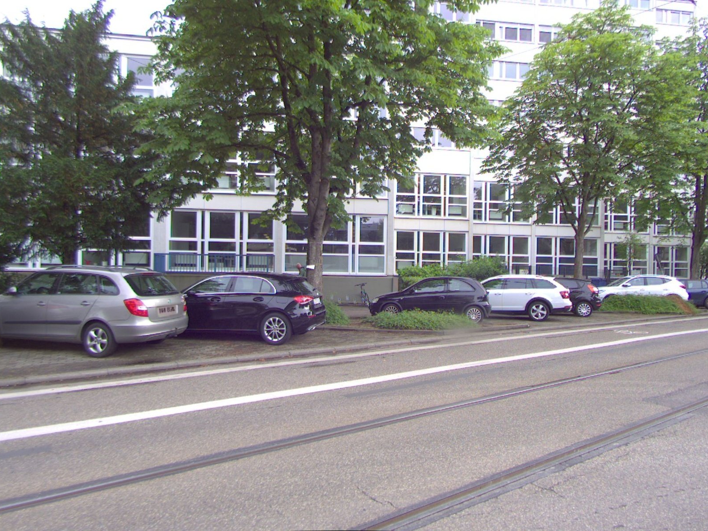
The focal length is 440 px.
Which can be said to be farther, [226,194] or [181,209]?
[181,209]

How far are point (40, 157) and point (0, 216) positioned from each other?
5.49 ft

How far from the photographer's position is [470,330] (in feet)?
36.0

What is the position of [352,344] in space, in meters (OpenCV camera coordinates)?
(-0.04, 1.56, 8.91)

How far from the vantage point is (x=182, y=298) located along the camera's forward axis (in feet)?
27.8

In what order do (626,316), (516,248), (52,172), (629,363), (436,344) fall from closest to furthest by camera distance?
(629,363) < (436,344) < (52,172) < (626,316) < (516,248)

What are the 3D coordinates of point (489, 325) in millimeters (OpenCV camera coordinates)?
(3628, 1548, 11704)

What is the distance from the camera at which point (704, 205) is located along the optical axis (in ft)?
96.6

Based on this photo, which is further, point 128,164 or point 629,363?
point 128,164

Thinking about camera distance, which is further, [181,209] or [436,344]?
[181,209]

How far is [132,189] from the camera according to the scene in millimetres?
12148

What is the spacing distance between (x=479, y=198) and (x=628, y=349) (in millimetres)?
24442

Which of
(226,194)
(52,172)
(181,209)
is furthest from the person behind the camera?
(181,209)

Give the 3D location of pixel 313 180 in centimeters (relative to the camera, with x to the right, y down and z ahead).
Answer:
(-113, -227, 1213)

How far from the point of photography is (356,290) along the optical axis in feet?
67.2

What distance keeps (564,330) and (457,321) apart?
9.38 ft

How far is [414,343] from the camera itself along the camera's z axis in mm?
9220

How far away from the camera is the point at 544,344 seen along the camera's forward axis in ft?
30.1

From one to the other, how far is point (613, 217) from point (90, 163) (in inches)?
1535

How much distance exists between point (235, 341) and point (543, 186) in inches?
559

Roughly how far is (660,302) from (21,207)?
23402 mm

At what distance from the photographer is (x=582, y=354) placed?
26.2ft

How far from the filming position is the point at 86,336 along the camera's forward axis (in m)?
7.48
